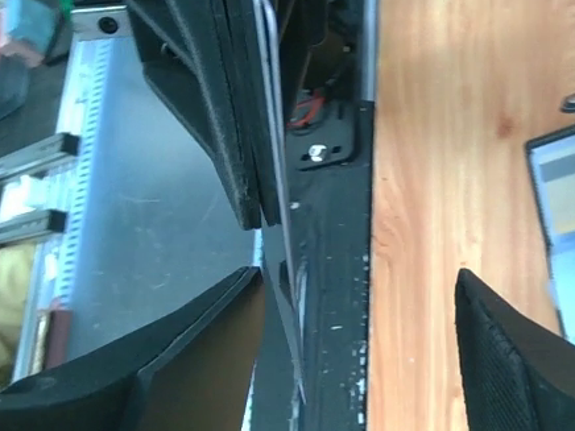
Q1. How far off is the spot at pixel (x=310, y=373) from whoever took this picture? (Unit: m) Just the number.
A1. 0.462

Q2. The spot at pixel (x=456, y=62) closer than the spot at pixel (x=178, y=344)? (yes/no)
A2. No.

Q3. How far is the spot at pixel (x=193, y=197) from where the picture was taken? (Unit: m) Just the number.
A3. 0.625

